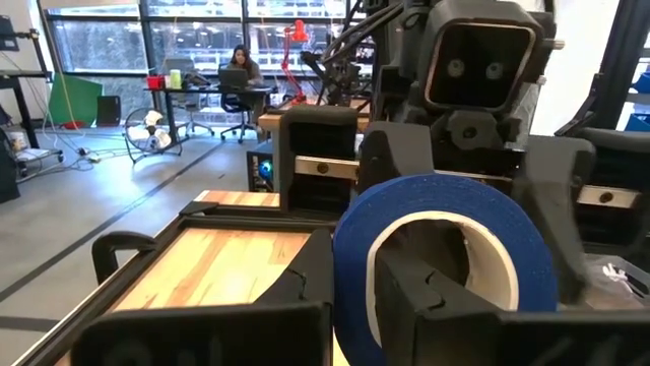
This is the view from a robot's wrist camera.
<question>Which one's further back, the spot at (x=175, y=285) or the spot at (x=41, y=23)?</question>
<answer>the spot at (x=41, y=23)</answer>
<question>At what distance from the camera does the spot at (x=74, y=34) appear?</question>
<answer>4.18 m</answer>
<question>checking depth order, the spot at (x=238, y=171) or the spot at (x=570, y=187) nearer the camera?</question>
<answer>the spot at (x=570, y=187)</answer>
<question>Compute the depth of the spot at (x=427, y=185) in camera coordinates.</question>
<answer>0.09 m</answer>
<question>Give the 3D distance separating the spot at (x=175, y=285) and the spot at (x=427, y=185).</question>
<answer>0.48 m</answer>
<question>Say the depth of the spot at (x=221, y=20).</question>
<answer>4.02 m</answer>
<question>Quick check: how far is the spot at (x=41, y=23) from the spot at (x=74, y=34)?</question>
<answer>0.36 m</answer>
